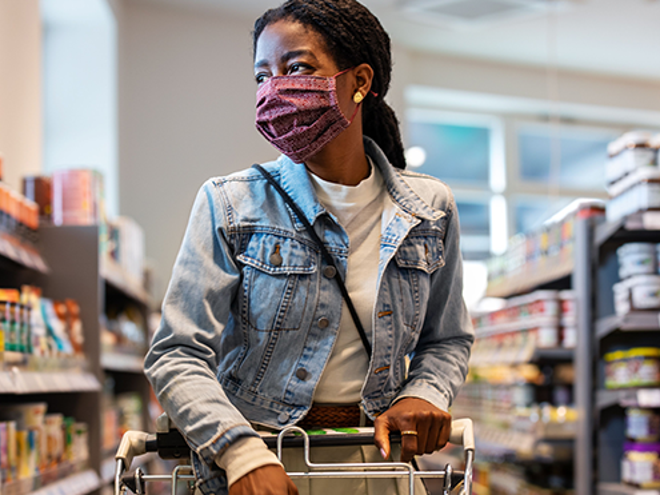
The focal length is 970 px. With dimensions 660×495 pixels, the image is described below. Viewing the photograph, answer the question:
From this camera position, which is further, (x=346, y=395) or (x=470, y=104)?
(x=470, y=104)

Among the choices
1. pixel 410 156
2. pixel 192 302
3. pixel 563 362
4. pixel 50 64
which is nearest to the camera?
pixel 192 302

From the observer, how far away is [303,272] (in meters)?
1.66

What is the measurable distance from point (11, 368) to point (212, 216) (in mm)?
1631

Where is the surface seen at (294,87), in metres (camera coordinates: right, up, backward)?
(-0.06, 0.27, -1.67)

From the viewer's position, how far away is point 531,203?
11202mm

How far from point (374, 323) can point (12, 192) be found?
7.31ft

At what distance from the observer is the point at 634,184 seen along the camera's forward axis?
419 centimetres

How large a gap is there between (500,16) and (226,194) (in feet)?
20.8

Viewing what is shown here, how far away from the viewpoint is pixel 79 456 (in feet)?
13.0

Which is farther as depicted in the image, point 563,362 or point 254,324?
point 563,362

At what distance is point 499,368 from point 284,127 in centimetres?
482

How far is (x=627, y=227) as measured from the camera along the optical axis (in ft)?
13.4

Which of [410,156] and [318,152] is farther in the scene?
[410,156]

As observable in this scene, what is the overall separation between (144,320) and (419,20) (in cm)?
374

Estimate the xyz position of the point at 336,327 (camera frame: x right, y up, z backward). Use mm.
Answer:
(11, -136, -1662)

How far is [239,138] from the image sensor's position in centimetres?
839

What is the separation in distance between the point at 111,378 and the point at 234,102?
10.2 feet

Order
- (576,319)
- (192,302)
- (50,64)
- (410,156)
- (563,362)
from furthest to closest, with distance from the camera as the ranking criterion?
(410,156), (50,64), (563,362), (576,319), (192,302)

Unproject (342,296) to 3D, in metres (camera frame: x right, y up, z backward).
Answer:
(0.02, -0.09, -1.68)

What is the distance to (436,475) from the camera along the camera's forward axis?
1497mm

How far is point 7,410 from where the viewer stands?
10.5 feet

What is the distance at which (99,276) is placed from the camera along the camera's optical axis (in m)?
4.07
